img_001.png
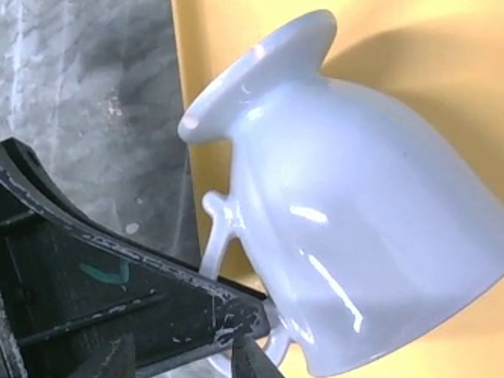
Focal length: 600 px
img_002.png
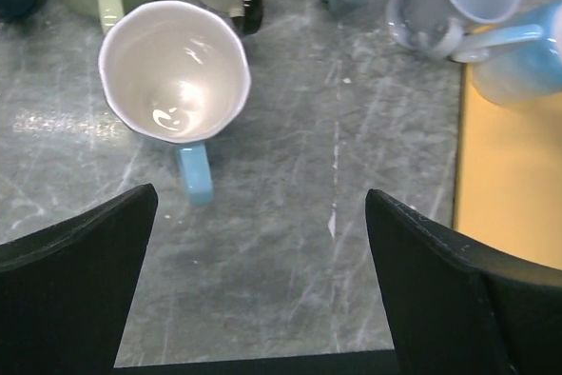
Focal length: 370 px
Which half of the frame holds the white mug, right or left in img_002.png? left
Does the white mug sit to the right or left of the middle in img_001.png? right
